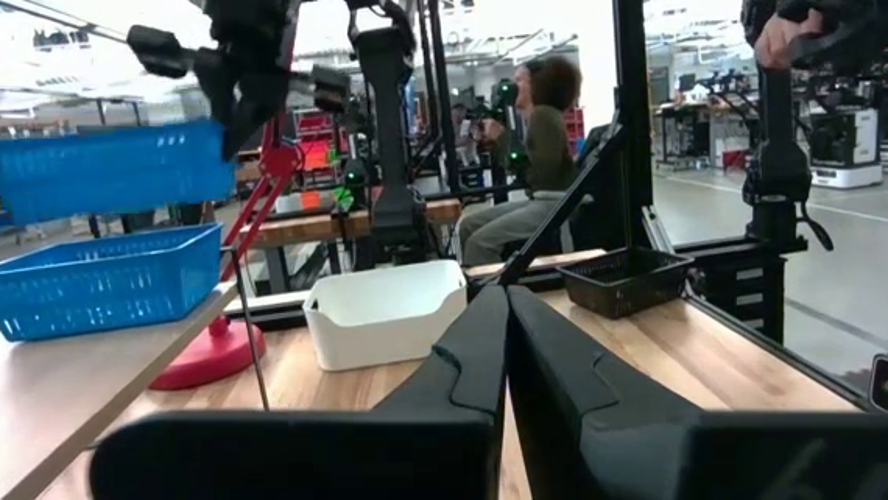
What's the fingertip-to-target distance if the target is the blue basket at 111,282? I need it in mm. Return JSON.
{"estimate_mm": 390}
